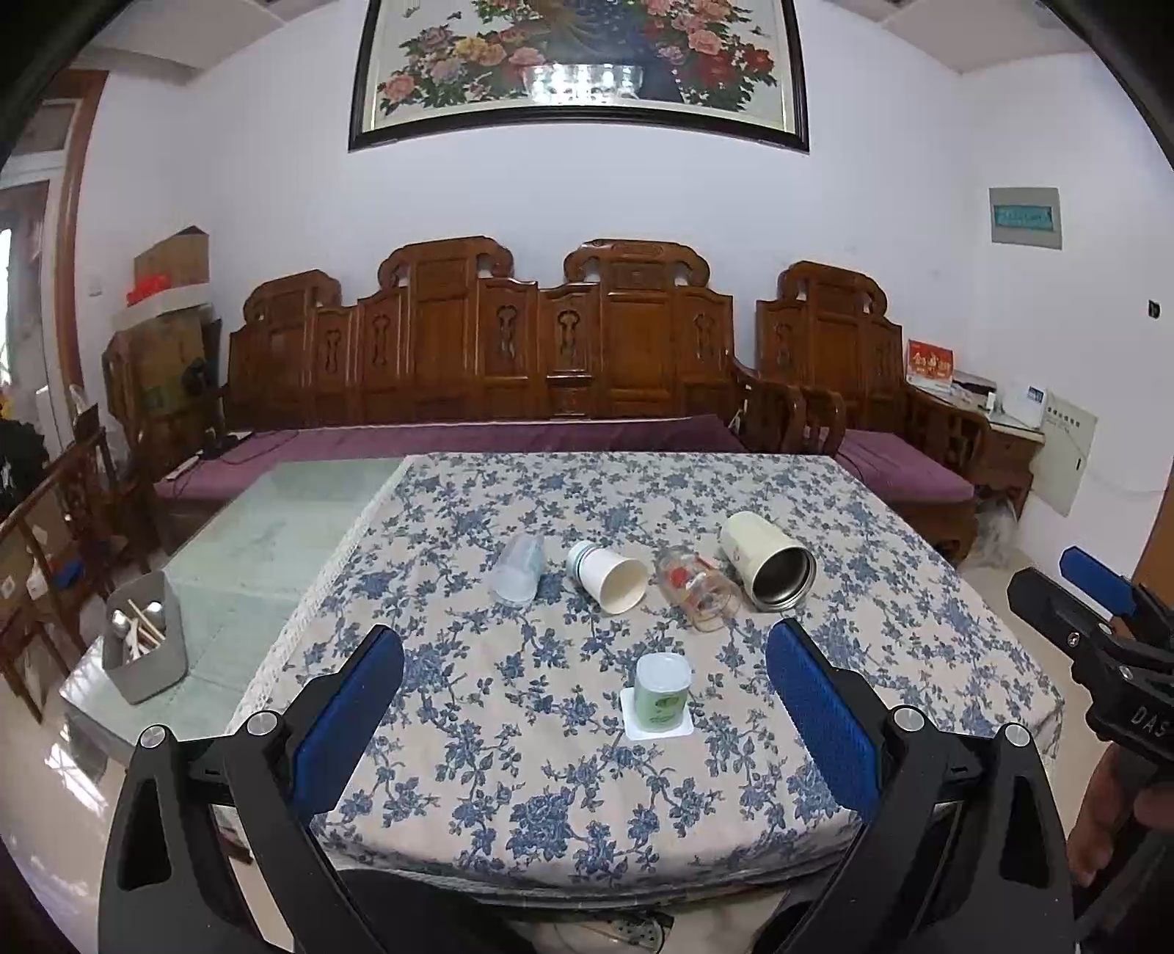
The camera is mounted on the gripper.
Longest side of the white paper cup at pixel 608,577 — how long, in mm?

Around 92 mm, longest side.

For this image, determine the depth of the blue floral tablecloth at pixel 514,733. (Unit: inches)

14.3 in, roughly.

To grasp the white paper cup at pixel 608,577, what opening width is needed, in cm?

About 6.1 cm, judging by the image.

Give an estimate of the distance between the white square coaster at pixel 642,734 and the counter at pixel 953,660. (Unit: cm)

roughly 40.7 cm

